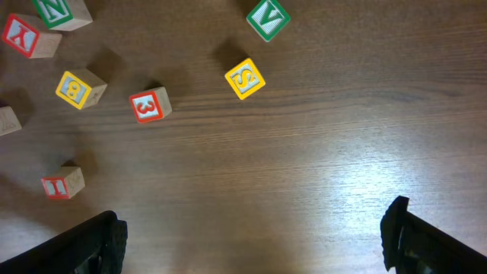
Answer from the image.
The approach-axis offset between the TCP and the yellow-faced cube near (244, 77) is 17.5 centimetres.
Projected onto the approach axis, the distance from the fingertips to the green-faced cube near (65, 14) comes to 18.5 centimetres.
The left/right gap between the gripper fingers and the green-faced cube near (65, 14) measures 16.8 centimetres to the left.
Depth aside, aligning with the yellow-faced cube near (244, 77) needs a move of 0.2 centimetres to the right and 2.3 centimetres up.
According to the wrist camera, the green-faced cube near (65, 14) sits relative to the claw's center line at 8.1 centimetres up.
